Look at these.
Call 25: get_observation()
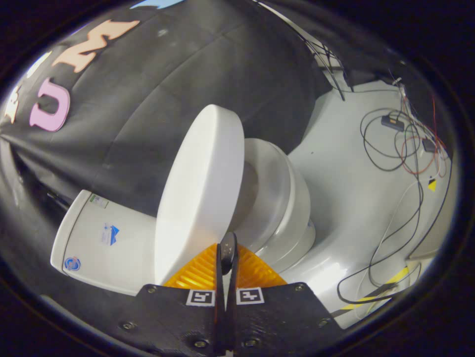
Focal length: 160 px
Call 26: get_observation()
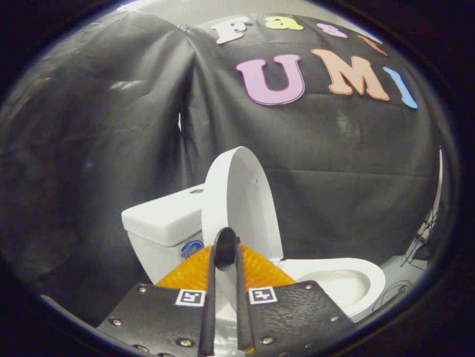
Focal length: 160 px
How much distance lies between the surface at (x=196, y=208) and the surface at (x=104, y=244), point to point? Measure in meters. Approx. 0.464 m
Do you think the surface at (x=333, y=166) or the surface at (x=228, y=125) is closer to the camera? The surface at (x=333, y=166)
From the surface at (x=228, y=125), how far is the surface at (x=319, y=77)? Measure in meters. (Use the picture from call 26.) Approx. 0.536 m
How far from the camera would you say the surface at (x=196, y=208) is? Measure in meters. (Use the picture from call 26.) Approx. 0.212 m
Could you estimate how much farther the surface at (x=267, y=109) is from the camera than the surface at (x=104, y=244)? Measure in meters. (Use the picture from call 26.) Approx. 0.330 m
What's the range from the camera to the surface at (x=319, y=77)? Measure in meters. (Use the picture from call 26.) Approx. 0.535 m
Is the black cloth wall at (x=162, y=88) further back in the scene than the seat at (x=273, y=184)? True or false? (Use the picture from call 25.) True
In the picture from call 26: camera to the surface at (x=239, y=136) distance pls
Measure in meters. Approx. 0.760 m
